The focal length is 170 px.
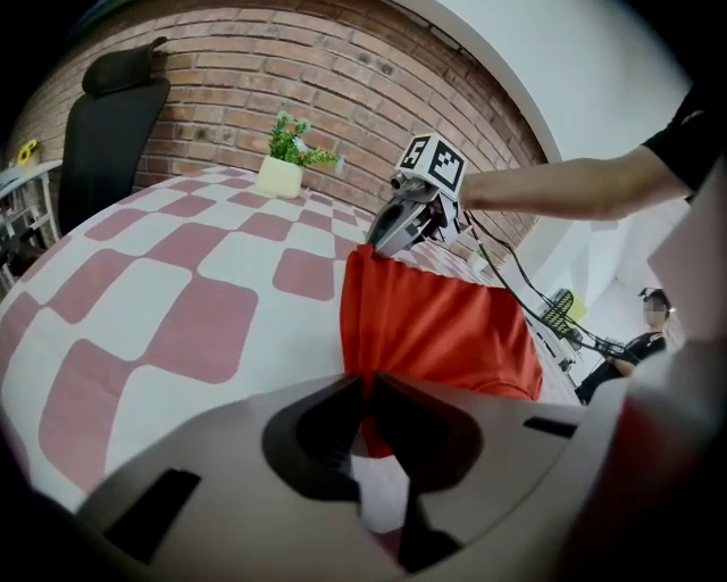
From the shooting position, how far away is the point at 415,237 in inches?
8.95

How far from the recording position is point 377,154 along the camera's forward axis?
0.45 metres

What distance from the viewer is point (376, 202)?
56.1 cm

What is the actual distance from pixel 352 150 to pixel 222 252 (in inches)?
19.54

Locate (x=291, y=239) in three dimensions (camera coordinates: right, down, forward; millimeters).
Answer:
(-102, -71, 222)

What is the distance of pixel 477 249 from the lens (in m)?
0.78

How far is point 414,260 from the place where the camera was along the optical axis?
15.22 inches

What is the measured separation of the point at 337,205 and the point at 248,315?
1.465 ft

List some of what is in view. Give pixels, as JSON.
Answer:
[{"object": "black chair", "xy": [108, 125]}]

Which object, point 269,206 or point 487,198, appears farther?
point 269,206

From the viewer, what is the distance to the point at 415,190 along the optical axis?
8.39 inches

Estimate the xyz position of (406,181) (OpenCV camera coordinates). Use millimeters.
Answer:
(61, -161, 225)

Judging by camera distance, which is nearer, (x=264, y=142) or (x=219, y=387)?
(x=219, y=387)

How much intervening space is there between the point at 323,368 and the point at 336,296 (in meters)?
0.08

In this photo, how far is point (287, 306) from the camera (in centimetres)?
14.0

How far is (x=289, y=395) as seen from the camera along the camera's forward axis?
0.215 feet

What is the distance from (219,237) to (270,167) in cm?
23.3
